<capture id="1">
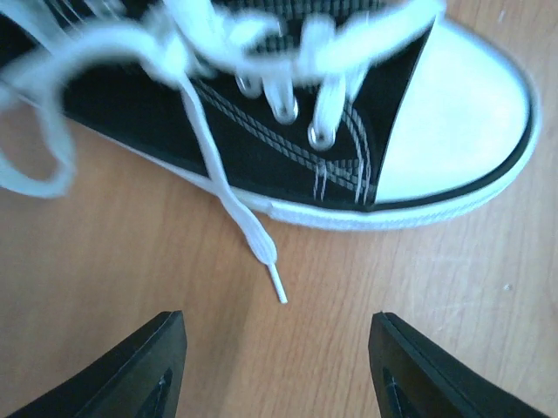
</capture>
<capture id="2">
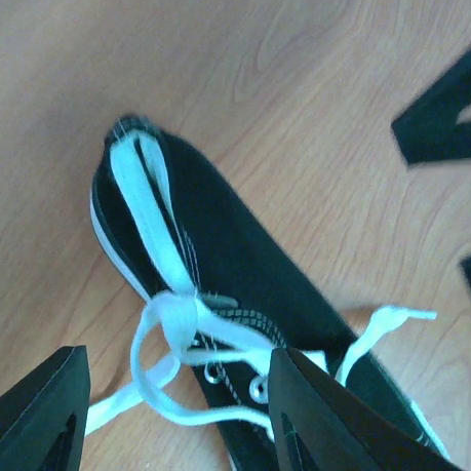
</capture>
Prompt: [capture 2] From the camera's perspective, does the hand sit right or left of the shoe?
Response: Left

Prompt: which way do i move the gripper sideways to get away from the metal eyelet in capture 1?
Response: Left

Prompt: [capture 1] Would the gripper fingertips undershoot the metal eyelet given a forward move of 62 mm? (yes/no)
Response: No

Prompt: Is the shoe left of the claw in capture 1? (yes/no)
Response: No

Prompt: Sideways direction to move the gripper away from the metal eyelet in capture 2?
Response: Left

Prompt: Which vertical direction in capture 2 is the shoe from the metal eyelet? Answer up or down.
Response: Up

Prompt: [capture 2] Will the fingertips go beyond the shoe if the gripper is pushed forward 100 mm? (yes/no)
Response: Yes

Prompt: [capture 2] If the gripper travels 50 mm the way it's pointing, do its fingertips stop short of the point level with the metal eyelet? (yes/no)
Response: No

